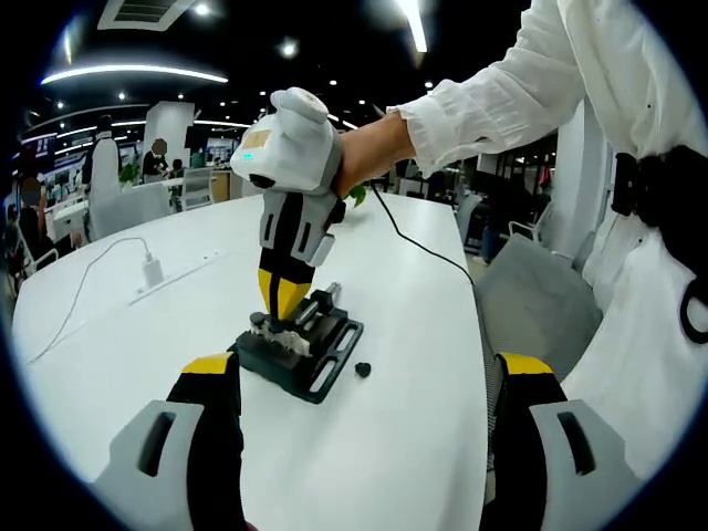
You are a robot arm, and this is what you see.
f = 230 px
The estimated depth of the point at column 489, row 401 from the camera is two hundred nineteen millimetres.
In terms of distance to the camera, between the vise at pixel column 321, row 371 and the point at column 392, row 277 the larger belongs to the point at column 392, row 277.
The distance from the camera to the stopper at pixel column 361, row 368 comes out to two hundred fifty-five millimetres.
A straight line from the vise at pixel column 321, row 371 to the stopper at pixel column 361, row 368 would be forty-eight millimetres long.
The camera is separated from the point at column 367, row 394 by two hundred thirty millimetres.
